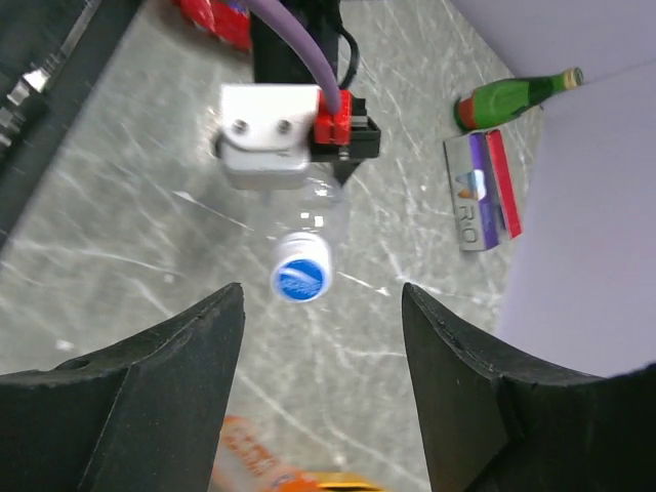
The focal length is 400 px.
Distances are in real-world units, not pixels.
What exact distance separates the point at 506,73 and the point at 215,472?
804 mm

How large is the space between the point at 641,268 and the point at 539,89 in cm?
31.2

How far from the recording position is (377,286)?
1.890 ft

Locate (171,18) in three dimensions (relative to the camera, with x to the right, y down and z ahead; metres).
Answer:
(-0.172, -0.235, 0.418)

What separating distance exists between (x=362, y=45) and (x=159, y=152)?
32.5cm

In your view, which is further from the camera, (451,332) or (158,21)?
(158,21)

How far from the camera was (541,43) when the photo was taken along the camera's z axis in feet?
2.431

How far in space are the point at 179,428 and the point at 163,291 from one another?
0.348 meters

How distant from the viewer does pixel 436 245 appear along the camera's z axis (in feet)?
2.122

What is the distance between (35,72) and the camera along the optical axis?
0.352 meters

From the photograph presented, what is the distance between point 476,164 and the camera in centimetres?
63.0

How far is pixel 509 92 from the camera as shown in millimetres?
598

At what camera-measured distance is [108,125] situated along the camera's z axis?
1.258 ft

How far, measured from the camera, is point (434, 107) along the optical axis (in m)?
0.648

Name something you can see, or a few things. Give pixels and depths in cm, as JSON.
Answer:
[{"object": "orange bottle", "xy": [245, 460], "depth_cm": 35.2}, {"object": "cap", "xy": [299, 278], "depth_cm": 20.3}]

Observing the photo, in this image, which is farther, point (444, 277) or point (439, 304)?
point (444, 277)

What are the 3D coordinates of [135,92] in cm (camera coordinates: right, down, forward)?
(-19.9, -15.0, 39.8)

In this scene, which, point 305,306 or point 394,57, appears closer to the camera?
point 305,306
